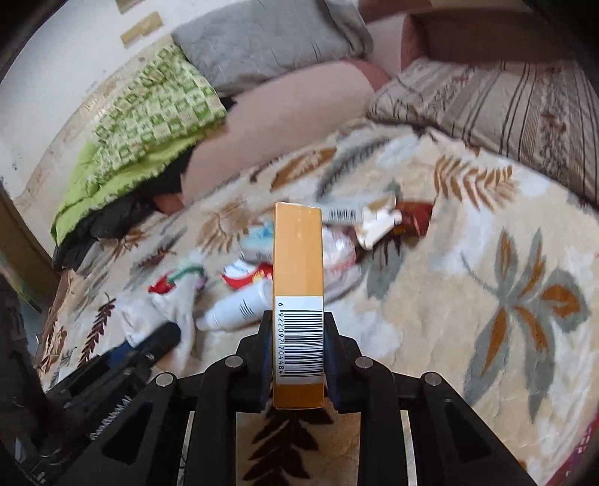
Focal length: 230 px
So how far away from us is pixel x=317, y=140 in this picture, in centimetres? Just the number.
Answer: 53
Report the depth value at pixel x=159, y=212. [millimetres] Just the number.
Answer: 571
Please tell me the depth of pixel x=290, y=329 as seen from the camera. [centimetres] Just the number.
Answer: 10
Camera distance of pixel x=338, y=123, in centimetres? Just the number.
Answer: 53
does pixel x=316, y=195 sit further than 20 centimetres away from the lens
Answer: yes
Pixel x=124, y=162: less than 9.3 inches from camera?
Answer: no
